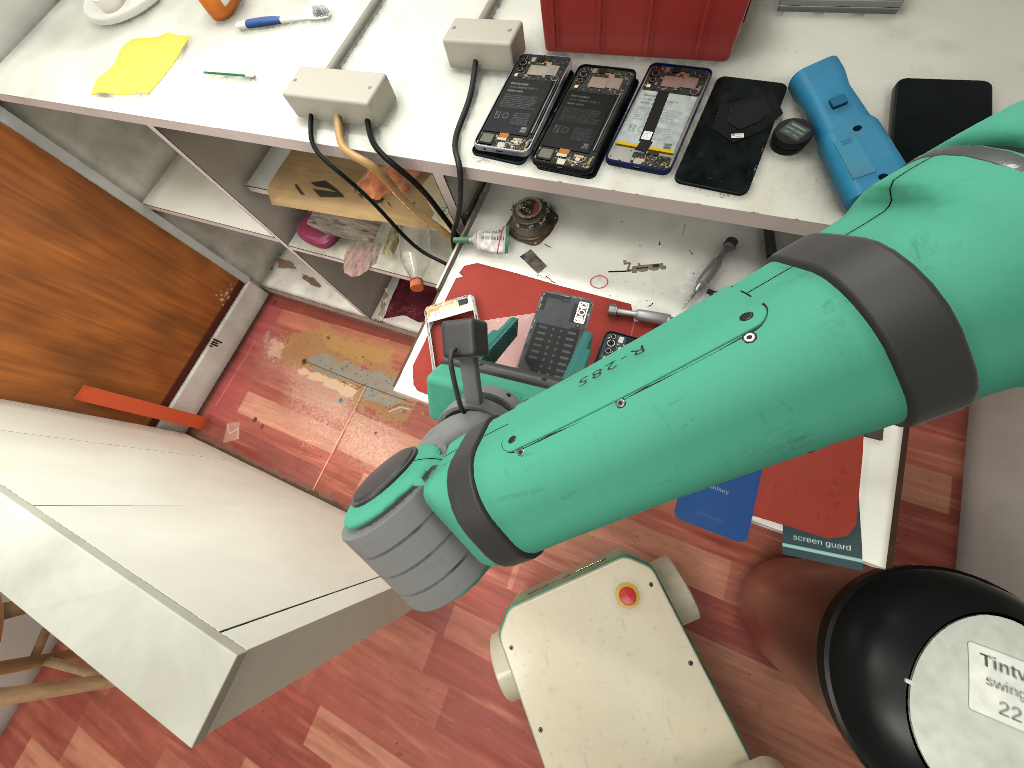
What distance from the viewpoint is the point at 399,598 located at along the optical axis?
0.781 m

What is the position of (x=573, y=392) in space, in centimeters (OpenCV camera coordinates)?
(2.7, 0.4, 16.2)

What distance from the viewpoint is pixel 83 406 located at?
1.067 metres

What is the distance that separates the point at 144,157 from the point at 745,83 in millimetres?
1450

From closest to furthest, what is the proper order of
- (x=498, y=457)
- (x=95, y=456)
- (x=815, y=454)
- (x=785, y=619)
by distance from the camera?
(x=498, y=457) → (x=815, y=454) → (x=785, y=619) → (x=95, y=456)

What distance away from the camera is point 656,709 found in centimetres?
69.7

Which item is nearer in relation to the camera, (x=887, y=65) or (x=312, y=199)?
(x=887, y=65)

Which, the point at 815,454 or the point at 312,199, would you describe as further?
the point at 312,199

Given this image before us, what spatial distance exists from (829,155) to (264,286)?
5.476 feet

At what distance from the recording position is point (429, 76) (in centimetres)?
52.4

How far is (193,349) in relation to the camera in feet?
4.229

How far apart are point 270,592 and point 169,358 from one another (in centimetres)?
110.8

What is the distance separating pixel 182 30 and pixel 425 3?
493 mm

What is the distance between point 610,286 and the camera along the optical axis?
1.626ft

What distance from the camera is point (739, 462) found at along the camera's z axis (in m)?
0.129

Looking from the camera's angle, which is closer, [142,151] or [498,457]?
[498,457]

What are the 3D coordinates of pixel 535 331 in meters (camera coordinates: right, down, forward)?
(0.031, -0.069, 0.491)

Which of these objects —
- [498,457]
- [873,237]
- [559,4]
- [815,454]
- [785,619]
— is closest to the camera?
[873,237]

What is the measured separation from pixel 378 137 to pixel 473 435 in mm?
503

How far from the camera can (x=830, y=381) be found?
0.111 meters

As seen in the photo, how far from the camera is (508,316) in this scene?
19.95 inches

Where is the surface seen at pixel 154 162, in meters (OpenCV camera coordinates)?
(-1.013, -0.627, 1.054)

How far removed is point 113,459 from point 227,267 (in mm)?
763
